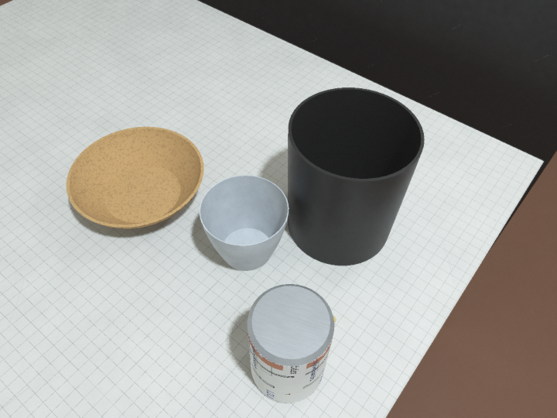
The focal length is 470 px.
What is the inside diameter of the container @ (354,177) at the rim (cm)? 13.0
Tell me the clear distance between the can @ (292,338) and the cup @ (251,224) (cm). 6.4
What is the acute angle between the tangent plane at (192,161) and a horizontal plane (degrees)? 54
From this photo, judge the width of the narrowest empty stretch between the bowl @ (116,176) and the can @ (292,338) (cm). 17.1
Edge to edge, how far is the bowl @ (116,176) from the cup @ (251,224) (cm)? 3.6
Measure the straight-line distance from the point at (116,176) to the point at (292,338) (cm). 36.6
